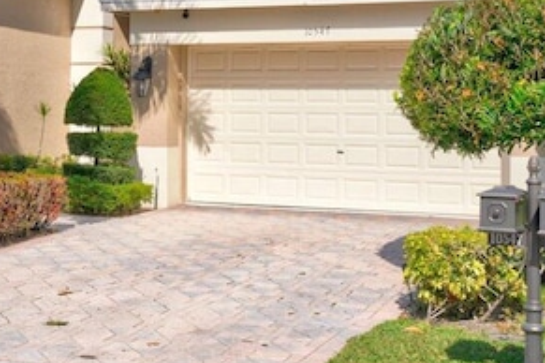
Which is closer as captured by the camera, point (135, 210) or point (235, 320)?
point (235, 320)

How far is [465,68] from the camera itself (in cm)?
963

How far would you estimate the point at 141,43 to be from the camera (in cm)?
1627

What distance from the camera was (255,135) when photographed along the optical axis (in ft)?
53.8

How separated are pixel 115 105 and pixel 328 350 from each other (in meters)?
8.23

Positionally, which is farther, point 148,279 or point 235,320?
point 148,279

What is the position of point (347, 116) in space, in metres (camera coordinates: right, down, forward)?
(1.09, -0.95, 15.92)

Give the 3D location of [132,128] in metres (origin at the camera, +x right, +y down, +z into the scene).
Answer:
(-2.13, -0.80, 16.28)

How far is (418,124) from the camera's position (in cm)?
1007

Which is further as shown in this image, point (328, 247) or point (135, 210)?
point (135, 210)

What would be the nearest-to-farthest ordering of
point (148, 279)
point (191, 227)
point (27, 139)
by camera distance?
point (148, 279), point (191, 227), point (27, 139)

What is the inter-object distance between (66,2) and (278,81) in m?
5.03

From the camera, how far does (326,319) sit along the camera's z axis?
9.32m

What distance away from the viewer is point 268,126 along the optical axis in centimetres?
1630

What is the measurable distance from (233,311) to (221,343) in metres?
1.08

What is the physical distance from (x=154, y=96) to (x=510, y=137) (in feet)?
25.4

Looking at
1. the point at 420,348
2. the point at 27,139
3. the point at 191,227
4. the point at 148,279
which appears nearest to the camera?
the point at 420,348

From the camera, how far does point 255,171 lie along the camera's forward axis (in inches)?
649

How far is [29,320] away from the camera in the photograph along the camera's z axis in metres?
9.18

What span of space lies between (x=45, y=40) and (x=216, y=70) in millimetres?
3745

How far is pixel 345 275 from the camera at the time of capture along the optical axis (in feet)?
36.7

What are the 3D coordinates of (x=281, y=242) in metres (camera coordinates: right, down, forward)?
(0.11, 0.73, 13.23)

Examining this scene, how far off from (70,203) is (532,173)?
9975mm
